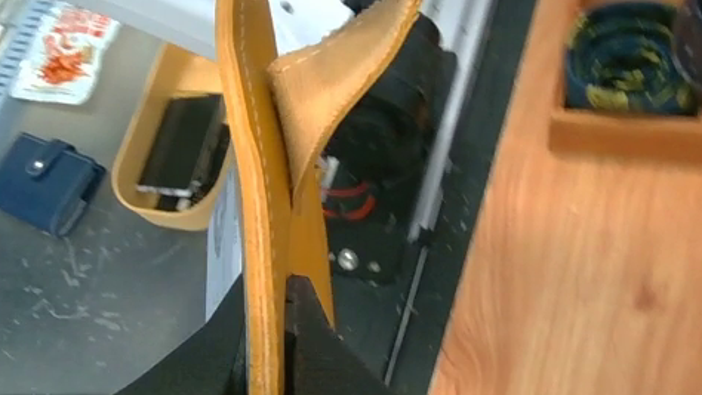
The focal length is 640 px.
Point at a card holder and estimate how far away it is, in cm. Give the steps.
Position in the image: (45, 181)
Edge pixels: (25, 221), (65, 142)
Span in the image = √((65 - 25)² + (221 - 142)²) = 89 px
Actual span ≈ 7.7 cm
Distance from the camera = focal length × actual span / span in the image = 640 × 7.7 / 89 = 55.4 cm
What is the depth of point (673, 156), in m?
0.42
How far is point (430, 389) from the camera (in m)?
0.42
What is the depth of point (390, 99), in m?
0.36
